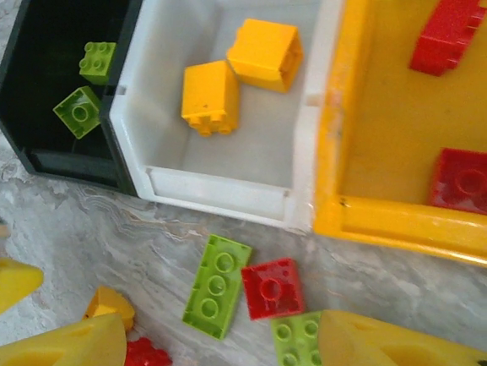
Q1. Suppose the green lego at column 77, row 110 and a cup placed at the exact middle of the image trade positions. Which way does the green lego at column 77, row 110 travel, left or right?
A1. right

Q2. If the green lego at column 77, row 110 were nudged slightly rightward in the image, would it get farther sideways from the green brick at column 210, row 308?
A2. no

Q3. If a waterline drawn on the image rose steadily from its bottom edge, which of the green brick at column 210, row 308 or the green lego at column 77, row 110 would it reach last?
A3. the green lego

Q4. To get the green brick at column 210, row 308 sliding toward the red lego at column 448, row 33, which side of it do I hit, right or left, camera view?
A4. left

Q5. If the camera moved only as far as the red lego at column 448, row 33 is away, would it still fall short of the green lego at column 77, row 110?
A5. yes

